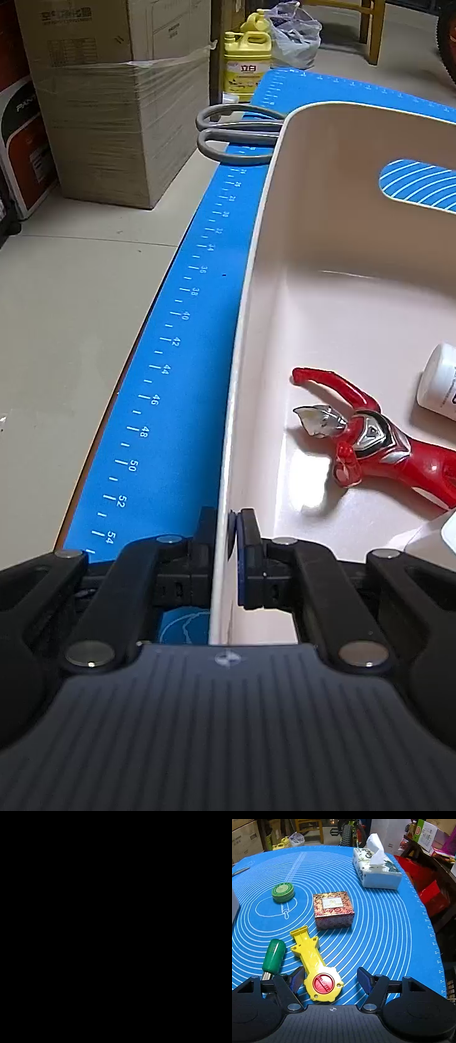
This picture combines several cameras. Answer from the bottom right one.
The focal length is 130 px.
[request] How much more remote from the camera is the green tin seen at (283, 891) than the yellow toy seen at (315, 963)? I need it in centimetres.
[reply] 7.9 cm
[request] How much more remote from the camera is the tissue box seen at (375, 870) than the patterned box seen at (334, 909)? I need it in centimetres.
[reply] 5.8 cm
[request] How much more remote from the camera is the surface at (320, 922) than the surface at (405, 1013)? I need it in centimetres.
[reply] 14.4 cm
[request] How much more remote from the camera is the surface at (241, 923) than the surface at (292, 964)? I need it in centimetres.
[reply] 3.2 cm
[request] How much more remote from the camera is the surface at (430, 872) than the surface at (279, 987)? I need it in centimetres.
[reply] 62.1 cm
